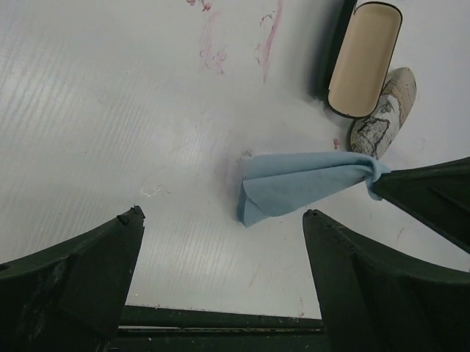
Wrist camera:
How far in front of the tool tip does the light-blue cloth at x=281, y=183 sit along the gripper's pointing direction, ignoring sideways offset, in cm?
7.2 cm
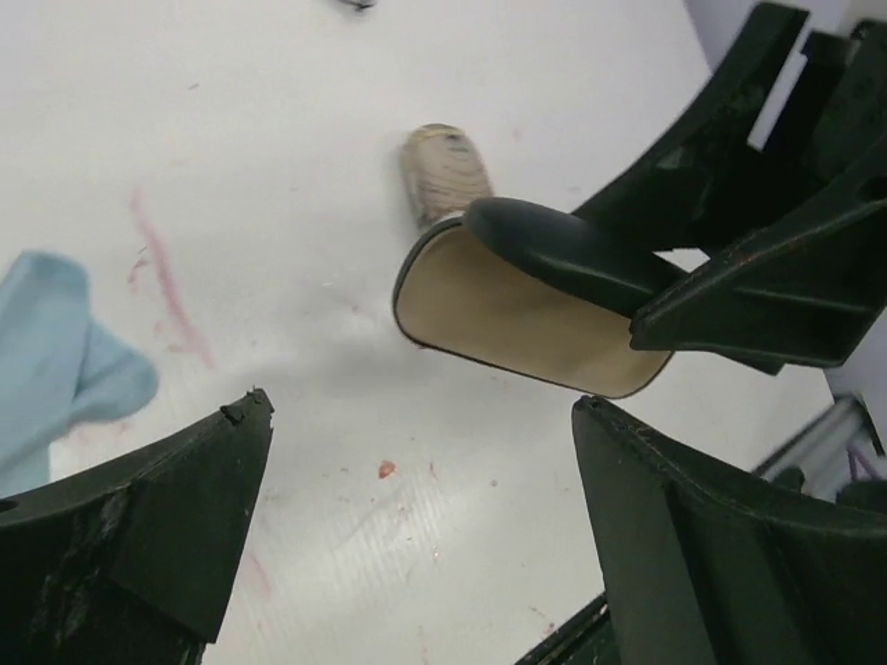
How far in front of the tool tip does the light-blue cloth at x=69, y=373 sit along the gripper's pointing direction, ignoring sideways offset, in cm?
7.8 cm
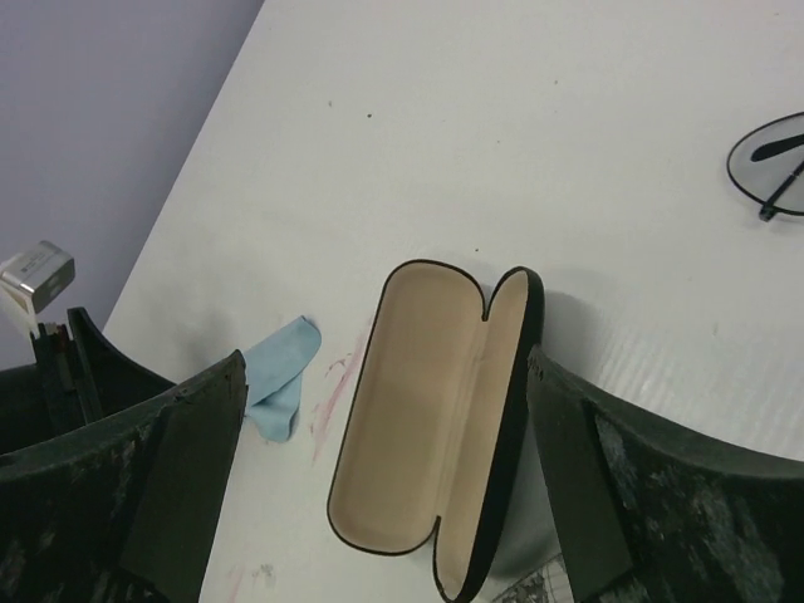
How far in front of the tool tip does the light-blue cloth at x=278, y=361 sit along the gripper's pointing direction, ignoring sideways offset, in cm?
13.2 cm
